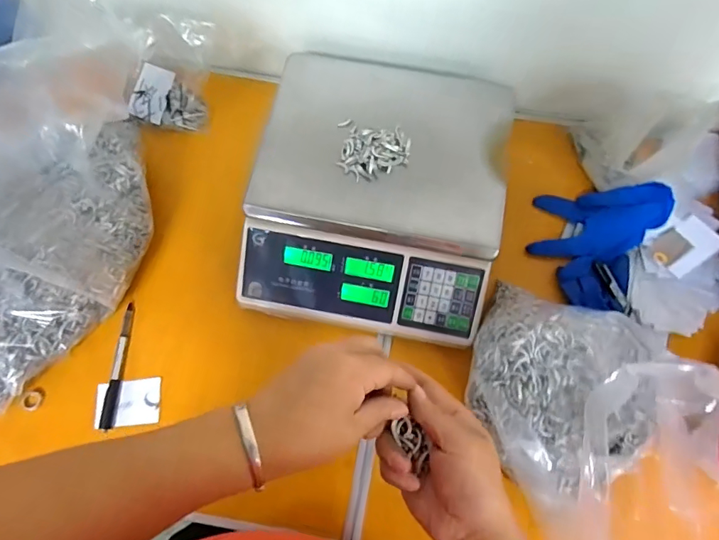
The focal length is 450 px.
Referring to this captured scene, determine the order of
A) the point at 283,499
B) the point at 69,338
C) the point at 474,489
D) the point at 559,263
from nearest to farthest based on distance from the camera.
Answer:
the point at 474,489, the point at 283,499, the point at 69,338, the point at 559,263

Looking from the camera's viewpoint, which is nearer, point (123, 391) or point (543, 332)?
point (543, 332)

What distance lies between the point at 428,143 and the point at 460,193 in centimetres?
7.5

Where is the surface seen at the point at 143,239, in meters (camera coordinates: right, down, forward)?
(-0.272, -0.038, 0.572)

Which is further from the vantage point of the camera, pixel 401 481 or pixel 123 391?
pixel 123 391

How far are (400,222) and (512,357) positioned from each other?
0.19 m

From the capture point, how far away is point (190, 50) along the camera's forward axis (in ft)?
2.02

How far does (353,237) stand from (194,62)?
34.6cm

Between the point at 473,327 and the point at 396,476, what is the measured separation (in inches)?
10.03

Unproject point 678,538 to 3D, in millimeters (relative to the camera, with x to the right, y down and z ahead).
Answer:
(267, 224, 379)

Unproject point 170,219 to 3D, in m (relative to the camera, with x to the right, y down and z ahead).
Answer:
(-0.258, -0.069, 0.619)

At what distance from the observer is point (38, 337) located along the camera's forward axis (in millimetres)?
530

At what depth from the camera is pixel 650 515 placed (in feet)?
1.34

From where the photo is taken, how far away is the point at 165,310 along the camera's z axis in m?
0.59

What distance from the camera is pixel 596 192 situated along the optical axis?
2.019 feet

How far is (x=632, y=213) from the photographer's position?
57.3cm

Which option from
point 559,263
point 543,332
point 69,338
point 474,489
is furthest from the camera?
point 559,263

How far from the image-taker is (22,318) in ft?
1.71

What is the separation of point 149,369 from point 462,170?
44.8cm

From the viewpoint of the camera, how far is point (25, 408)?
21.11 inches

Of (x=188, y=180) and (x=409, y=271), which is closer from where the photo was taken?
(x=409, y=271)

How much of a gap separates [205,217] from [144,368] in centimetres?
20.8

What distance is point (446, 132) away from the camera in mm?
549
